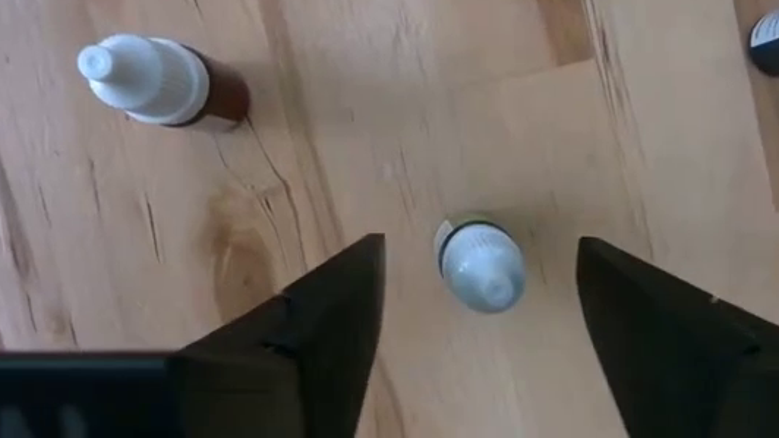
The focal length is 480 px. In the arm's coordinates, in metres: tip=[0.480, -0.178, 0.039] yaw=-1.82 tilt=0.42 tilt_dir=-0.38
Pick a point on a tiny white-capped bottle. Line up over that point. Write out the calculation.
Tiny white-capped bottle: pixel (481, 261)
Spot straight below the gripper: (491, 260)
Offset right in the picture ≈ -0.005 m
Offset up in the picture ≈ 0.002 m
Picture right, in the arm's axes = (cos(yaw), sin(yaw)) = (cos(-1.82), sin(-1.82)) = (-0.247, -0.969)
Picture up, in the arm's axes = (-sin(yaw), cos(yaw)) = (0.969, -0.247)
Move = offset right · picture right + offset up · picture up = -0.005 · (-0.247, -0.969) + 0.002 · (0.969, -0.247) = (0.003, 0.004) m
New position = tip + move = (0.480, -0.178) + (0.003, 0.004) = (0.483, -0.174) m
Distance to move = √(0.003² + 0.004²) = 0.005 m
Lined up already (within 0.02 m)? 0.005 < 0.02, so yes
